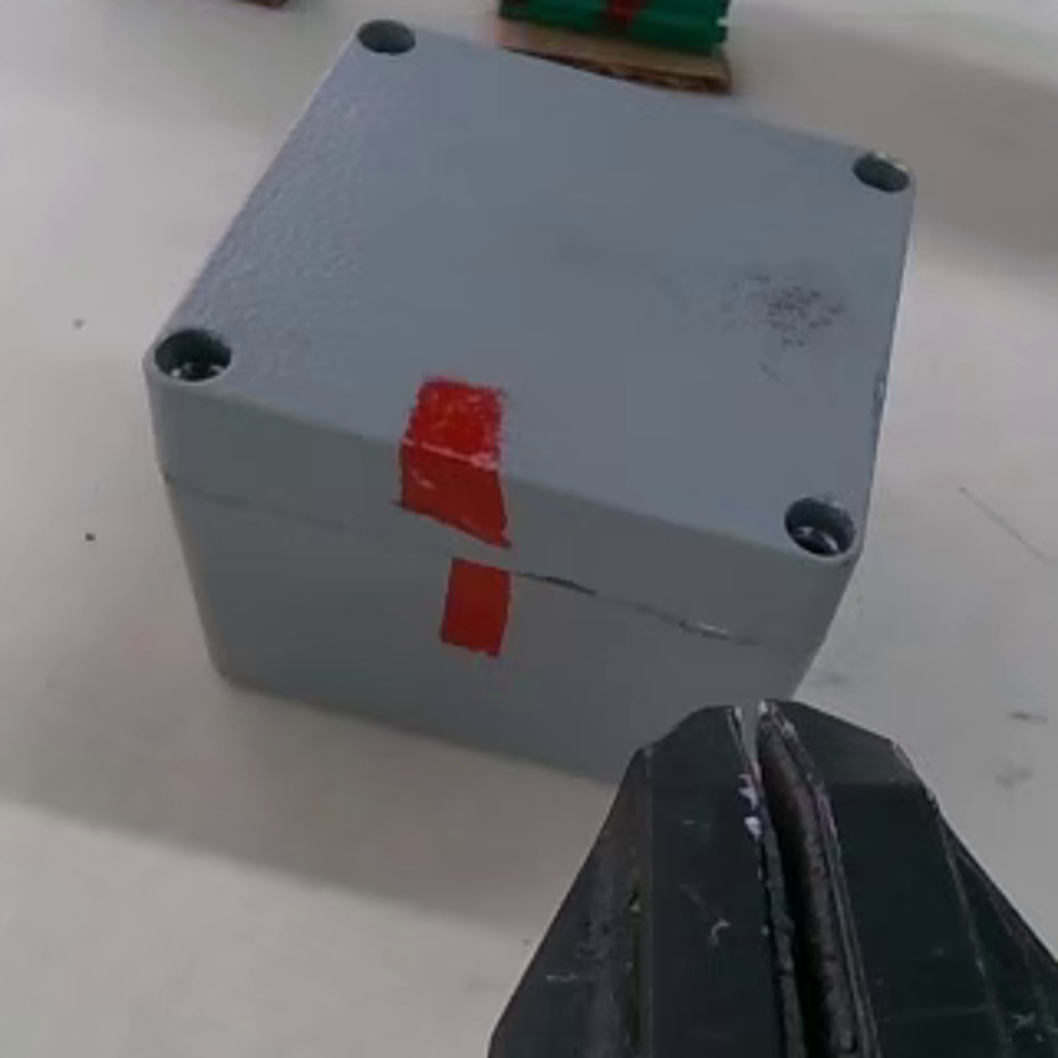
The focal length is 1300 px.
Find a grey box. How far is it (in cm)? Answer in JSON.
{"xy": [519, 374], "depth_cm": 13.8}
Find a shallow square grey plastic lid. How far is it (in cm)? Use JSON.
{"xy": [667, 268], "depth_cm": 15.1}
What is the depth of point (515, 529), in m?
0.136
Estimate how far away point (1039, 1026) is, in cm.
6.6
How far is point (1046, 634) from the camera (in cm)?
19.8
